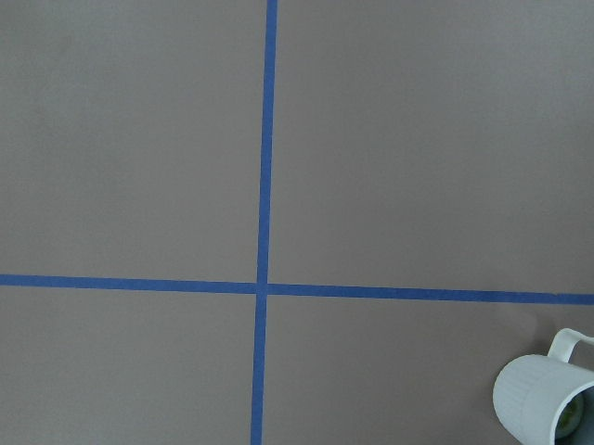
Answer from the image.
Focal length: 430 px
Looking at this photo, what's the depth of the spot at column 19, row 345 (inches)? I'd estimate 15.3 inches.
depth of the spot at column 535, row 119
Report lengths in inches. 15.8 inches.
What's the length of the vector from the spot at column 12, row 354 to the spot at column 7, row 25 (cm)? Approximately 30.8 centimetres.
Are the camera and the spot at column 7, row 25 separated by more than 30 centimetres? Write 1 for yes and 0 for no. 1
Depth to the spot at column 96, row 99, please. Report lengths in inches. Approximately 15.9 inches.
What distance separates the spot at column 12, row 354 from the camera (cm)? Roughly 38.8 centimetres.
